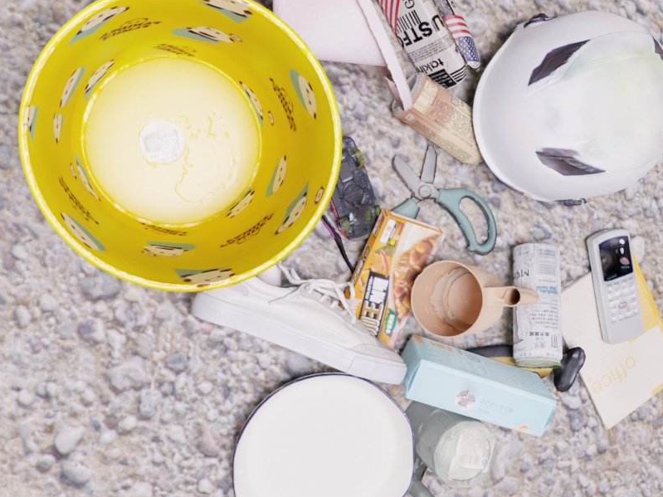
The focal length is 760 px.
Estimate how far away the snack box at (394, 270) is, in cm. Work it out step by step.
Opposite edges: (417, 220), (369, 333)
Actual size ≈ 14.0 cm
Apparent size = sqrt((417 - 369)^2 + (333 - 220)^2) = 123 px
Depth = focal length * actual size / apparent size = 760 * 14.0 / 123 = 86.5 cm
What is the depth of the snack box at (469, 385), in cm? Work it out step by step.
Opposite edges: (401, 355), (556, 405)
Actual size ≈ 18.8 cm
Apparent size = sqrt((556 - 401)^2 + (405 - 355)^2) = 163 px
Depth = focal length * actual size / apparent size = 760 * 18.8 / 163 = 87.7 cm
